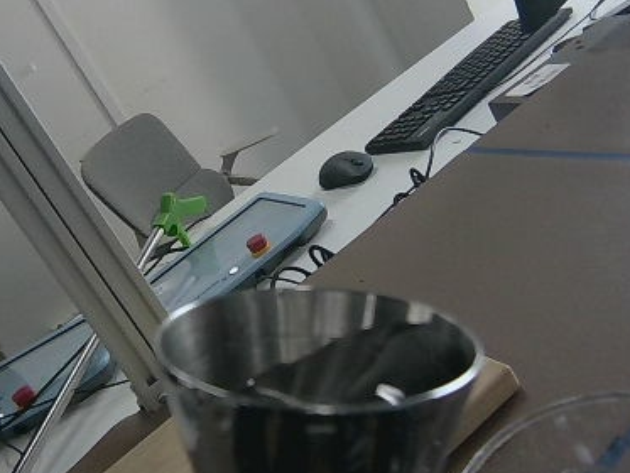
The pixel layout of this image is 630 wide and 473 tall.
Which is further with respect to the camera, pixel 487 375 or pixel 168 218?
pixel 168 218

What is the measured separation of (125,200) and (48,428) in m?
1.134

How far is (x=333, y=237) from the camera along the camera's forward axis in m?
1.099

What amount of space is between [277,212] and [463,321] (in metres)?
0.642

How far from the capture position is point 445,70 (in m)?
1.522

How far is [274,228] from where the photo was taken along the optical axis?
116.0cm

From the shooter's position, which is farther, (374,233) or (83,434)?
(83,434)

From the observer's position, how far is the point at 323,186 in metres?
1.278

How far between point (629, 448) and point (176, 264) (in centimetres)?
89.8

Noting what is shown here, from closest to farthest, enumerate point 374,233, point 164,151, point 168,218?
point 374,233 < point 168,218 < point 164,151

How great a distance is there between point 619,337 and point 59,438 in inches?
28.81

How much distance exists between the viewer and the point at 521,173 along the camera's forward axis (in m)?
0.758

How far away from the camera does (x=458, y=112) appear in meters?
1.249

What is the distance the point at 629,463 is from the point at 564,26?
3.571 feet

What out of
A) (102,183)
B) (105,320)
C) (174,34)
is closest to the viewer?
(105,320)

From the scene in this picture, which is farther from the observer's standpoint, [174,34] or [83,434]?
[174,34]

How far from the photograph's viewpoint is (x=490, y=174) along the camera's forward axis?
784 millimetres

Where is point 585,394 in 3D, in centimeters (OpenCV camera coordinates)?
(15.6, 9.1, 47.8)

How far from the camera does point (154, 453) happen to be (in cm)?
61.9

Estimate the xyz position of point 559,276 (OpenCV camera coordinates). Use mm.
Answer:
(176, 28, 588)

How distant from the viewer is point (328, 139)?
152.1 cm

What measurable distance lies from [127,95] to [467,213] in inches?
80.91

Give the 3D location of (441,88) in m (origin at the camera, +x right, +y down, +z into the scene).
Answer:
(0.217, -0.255, 1.364)
